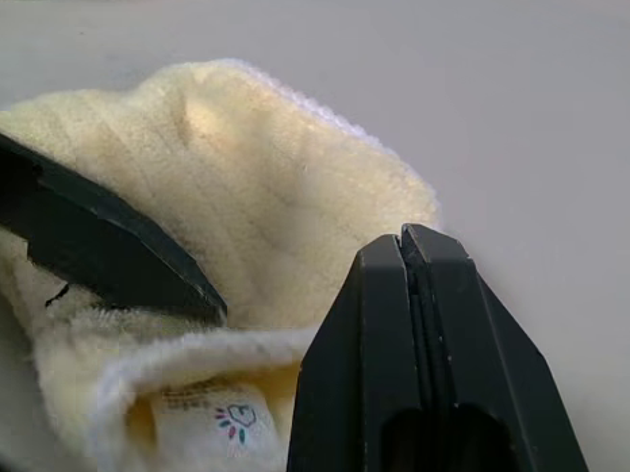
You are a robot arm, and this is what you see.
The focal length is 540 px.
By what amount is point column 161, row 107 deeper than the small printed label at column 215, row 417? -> 7.3 cm
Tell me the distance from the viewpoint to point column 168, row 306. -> 12.9 cm
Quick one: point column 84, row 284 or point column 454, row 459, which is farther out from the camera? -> point column 84, row 284
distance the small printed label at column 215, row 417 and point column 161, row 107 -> 11.6 cm
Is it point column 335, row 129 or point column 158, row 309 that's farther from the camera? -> point column 335, row 129
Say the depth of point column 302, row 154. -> 16.7 cm
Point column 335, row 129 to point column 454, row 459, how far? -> 12.0 cm
